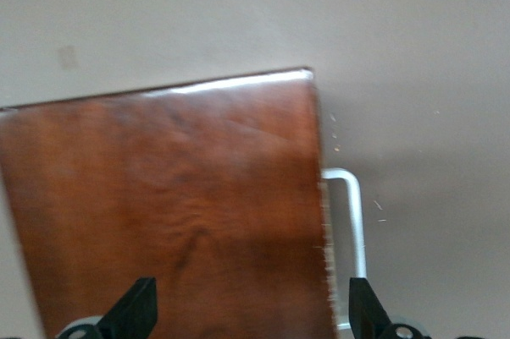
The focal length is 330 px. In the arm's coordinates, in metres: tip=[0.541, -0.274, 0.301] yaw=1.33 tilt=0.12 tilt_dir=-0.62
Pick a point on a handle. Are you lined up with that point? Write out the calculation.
Handle: at (356, 226)
Where the gripper would land: (266, 216)
Error right in the picture ≈ 0.115 m
Error up in the picture ≈ -0.094 m
Picture right, in the arm's axes = (cos(yaw), sin(yaw)) = (cos(1.33), sin(1.33)) = (0.238, 0.971)
Picture up, in the arm's axes = (-sin(yaw), cos(yaw)) = (-0.971, 0.238)
Move = error right * picture right + error up * picture up = 0.115 * (0.238, 0.971) + (-0.094) * (-0.971, 0.238) = (0.119, 0.089) m
Target = tip + move = (0.541, -0.274) + (0.119, 0.089) = (0.660, -0.185) m
Distance to move = sqrt(0.119^2 + 0.089^2) = 0.149 m
Lined up (within 0.02 m)? 0.149 >= 0.02, so no
